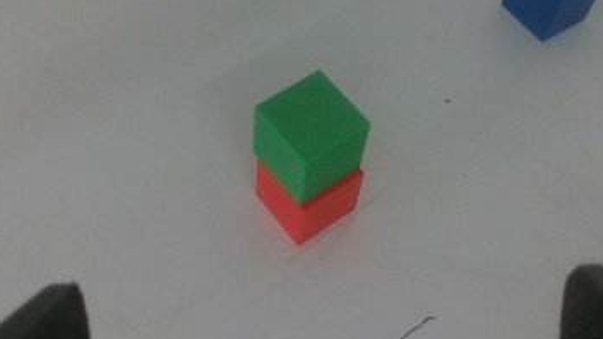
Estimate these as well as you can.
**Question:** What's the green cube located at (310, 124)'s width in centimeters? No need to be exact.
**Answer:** about 7 cm

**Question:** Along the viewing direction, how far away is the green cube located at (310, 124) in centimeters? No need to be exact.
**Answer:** about 45 cm

